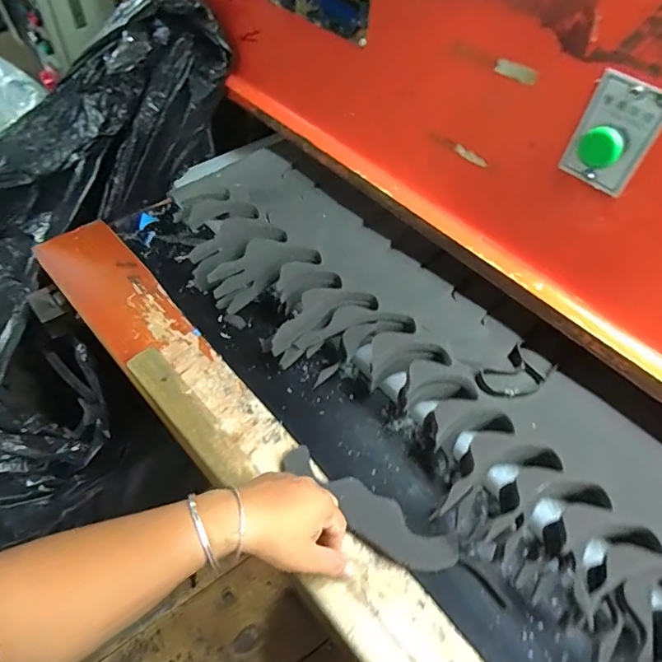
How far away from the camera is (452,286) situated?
0.626m

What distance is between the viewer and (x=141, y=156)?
764mm

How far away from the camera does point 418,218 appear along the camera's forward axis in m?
0.597

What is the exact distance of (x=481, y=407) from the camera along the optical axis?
52.6 cm

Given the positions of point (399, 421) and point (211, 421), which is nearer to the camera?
point (211, 421)

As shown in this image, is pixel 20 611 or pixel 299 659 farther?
pixel 299 659

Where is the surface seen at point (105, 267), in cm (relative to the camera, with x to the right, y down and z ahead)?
(-33.6, -9.5, 71.2)

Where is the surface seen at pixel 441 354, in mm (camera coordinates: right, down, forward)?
(131, 28, 565)

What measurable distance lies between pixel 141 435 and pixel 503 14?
0.803 metres

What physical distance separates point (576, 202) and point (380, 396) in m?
0.321

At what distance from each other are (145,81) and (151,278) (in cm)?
31.4

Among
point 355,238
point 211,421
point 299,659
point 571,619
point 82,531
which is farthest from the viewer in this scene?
point 299,659

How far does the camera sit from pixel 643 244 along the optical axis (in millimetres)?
448

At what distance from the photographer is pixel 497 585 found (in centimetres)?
49.1

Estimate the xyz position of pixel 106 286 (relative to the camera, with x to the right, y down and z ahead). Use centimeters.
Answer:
(-32.7, -6.4, 69.7)

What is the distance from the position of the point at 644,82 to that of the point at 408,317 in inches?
12.54

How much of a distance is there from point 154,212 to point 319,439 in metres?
0.486

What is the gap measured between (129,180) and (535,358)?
66.1 centimetres

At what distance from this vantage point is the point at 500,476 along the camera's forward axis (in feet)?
1.769

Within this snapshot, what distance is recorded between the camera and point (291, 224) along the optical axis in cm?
68.9

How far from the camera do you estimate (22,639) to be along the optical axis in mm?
315

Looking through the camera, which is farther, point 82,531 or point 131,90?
point 131,90

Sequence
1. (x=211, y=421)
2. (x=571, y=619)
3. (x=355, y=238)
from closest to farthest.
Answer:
(x=571, y=619) → (x=211, y=421) → (x=355, y=238)
